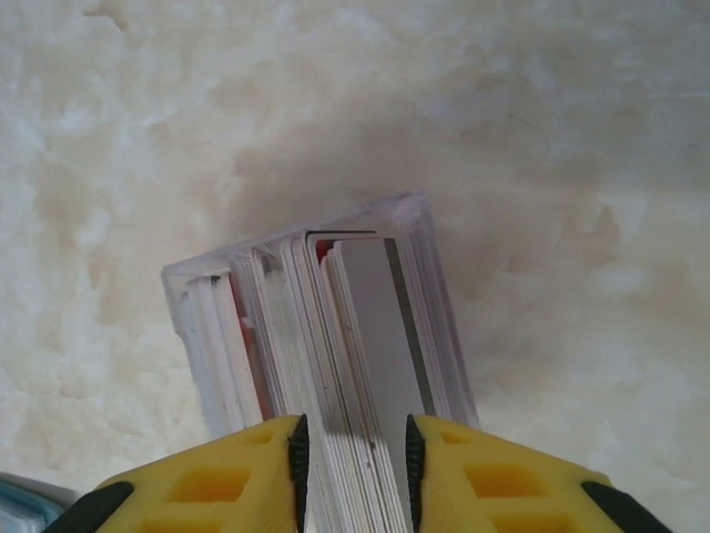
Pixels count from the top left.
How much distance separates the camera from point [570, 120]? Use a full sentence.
The scene depth at point [570, 120] is 15.5 centimeters.
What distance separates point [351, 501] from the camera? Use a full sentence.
From where the picture was taken, point [351, 501] is about 10.2 centimeters away.
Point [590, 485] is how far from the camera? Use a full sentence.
The distance between the lens and point [590, 485] is 6.2 centimeters.
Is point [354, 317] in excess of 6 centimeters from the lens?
Yes
